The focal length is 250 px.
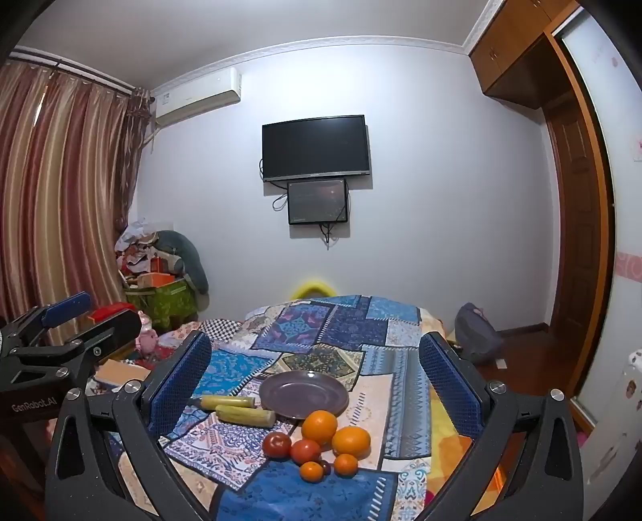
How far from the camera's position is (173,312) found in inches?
62.13

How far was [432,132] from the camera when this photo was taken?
57.12 inches

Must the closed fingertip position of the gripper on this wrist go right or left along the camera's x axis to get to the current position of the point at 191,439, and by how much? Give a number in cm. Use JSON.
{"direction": "left", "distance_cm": 21.8}

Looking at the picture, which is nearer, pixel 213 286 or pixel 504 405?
pixel 504 405

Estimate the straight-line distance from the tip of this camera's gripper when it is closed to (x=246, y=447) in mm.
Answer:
356

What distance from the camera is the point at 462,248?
61.33 inches

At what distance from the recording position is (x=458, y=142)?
1.43 m

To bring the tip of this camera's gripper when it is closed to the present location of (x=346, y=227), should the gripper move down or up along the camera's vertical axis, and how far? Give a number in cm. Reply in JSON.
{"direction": "up", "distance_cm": 30.0}

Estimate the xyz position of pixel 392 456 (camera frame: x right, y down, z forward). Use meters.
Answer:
(0.130, 0.316, 0.305)

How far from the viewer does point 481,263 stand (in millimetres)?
1550

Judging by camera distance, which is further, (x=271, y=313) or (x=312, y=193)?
(x=312, y=193)

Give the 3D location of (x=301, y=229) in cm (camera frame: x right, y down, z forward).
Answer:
(-8.5, -25.3, 171.6)

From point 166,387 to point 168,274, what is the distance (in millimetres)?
1871

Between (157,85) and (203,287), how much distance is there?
6.858 feet

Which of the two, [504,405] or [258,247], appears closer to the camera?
[504,405]

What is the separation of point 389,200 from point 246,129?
1.20 metres

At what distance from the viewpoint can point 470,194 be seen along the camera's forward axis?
1.48 meters

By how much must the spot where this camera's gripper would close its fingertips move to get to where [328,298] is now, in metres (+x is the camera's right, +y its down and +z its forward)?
(0.058, 0.099, 0.882)

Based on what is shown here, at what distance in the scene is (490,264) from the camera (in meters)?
1.54

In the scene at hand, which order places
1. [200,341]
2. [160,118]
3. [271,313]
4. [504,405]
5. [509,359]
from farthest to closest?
[160,118] → [509,359] → [271,313] → [200,341] → [504,405]

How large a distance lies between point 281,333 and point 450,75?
7.223 ft

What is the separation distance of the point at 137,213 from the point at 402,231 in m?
2.34

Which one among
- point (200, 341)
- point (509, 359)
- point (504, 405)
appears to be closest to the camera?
point (504, 405)

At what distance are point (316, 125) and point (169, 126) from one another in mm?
1419

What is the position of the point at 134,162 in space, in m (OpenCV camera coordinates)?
(-1.670, -0.960, 1.706)

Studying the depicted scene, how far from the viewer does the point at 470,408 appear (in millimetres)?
63

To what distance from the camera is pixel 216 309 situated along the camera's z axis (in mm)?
1918
